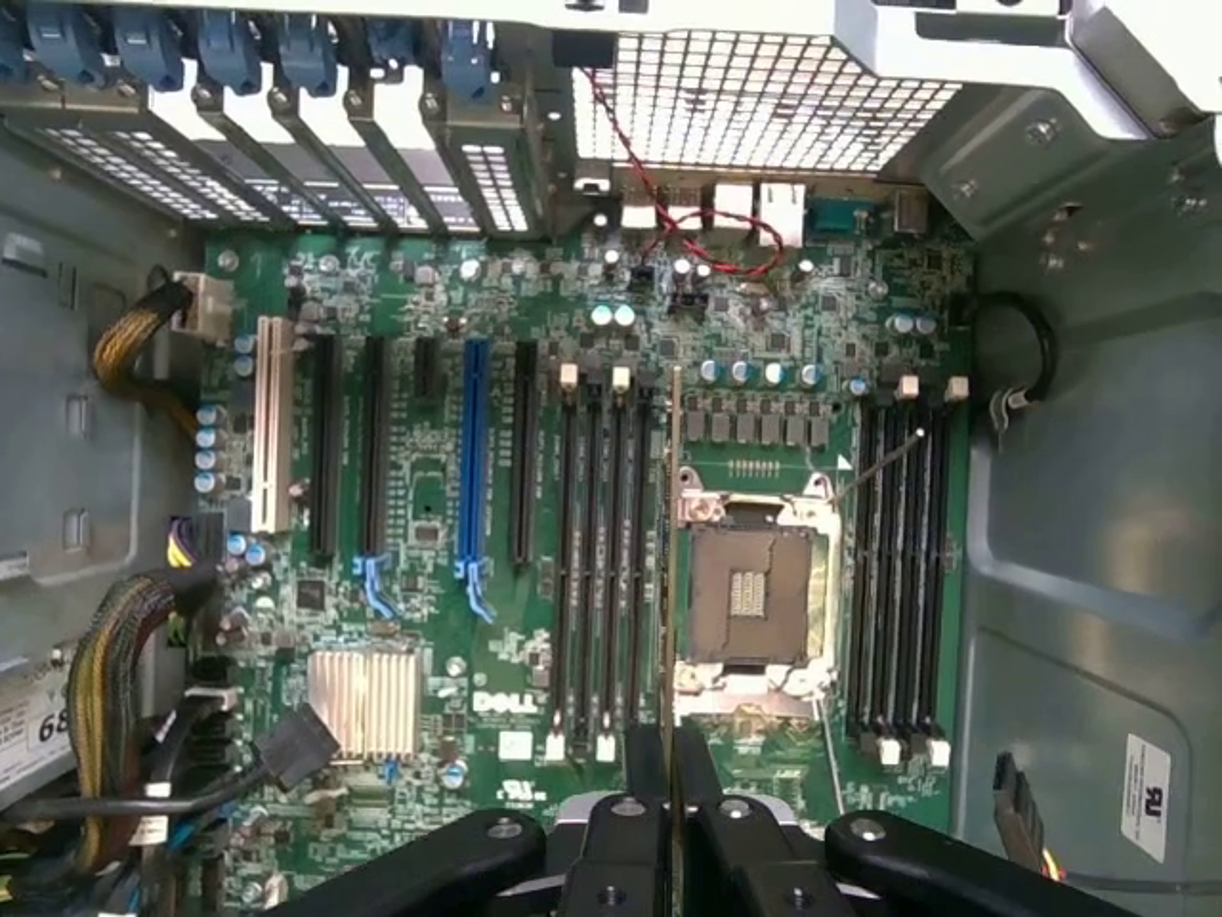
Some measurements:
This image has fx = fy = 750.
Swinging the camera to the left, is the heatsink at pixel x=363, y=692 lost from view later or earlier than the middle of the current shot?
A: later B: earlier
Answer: A
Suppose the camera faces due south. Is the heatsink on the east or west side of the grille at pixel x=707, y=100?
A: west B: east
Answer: B
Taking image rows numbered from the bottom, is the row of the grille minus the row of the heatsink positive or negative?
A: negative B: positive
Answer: B
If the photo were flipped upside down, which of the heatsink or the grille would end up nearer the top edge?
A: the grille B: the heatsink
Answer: B
